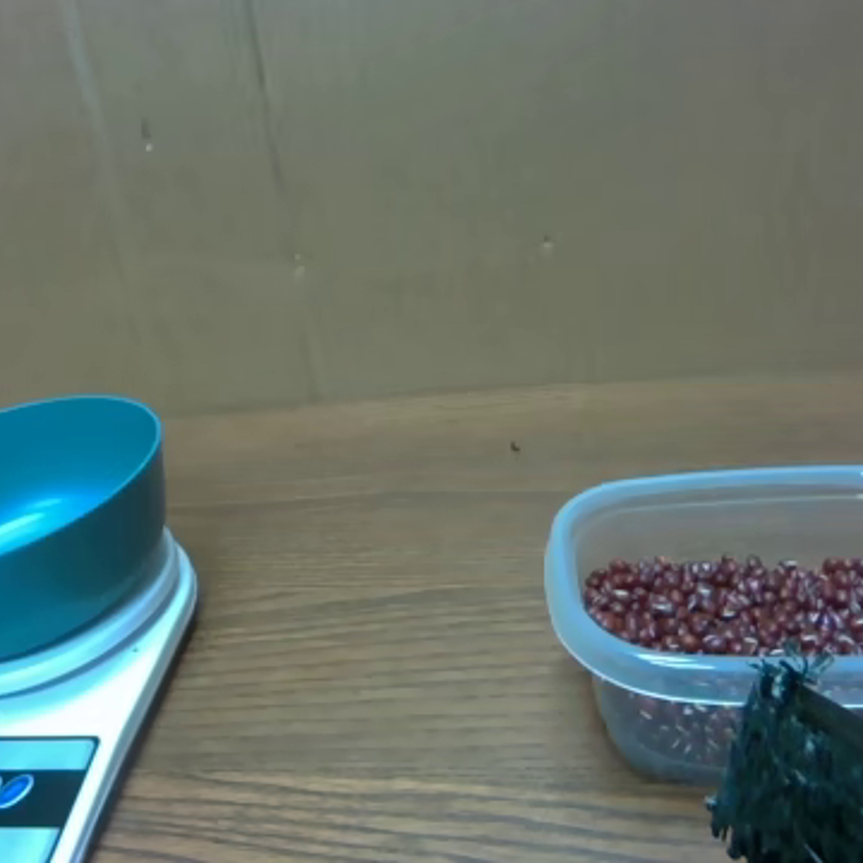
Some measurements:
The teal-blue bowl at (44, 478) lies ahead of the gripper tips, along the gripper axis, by 31.8 cm.
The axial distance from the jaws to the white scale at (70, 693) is 18.9 cm.
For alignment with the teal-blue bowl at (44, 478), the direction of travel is left.
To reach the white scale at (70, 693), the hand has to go left.
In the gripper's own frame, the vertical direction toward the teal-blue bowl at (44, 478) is down.
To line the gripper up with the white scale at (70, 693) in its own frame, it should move 13.1 cm left and 17.7 cm down.
